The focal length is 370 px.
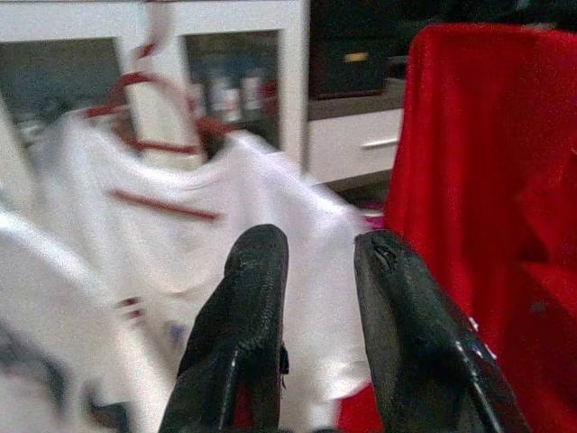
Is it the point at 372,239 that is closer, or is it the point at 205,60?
the point at 372,239

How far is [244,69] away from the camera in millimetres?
875

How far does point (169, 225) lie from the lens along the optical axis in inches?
12.71

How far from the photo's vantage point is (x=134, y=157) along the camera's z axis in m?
0.307

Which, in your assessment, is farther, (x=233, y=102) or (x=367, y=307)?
(x=233, y=102)

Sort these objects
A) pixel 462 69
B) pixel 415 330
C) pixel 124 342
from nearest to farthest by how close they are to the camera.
pixel 415 330
pixel 124 342
pixel 462 69

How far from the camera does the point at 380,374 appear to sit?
0.252 ft

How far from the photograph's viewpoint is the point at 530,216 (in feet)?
1.014

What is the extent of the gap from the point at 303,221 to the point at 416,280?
20.0 cm

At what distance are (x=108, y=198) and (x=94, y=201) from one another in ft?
0.042

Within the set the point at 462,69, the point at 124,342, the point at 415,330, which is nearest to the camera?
the point at 415,330

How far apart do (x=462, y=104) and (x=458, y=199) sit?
3.63 inches

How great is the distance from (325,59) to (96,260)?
0.812 m

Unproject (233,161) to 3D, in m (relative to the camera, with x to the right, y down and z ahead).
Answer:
(-0.044, -0.040, 0.271)

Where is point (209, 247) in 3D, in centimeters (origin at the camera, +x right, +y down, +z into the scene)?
(-7.2, 2.8, 31.7)

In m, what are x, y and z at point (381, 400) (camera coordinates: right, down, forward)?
(0.018, 0.038, 0.075)

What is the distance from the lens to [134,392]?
0.784 feet

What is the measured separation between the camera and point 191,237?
1.052ft

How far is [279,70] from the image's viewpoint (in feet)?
2.893

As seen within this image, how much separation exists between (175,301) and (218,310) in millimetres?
312

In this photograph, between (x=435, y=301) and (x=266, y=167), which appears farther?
(x=266, y=167)

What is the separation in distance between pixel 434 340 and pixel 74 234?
0.339 meters

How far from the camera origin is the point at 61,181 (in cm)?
31.2
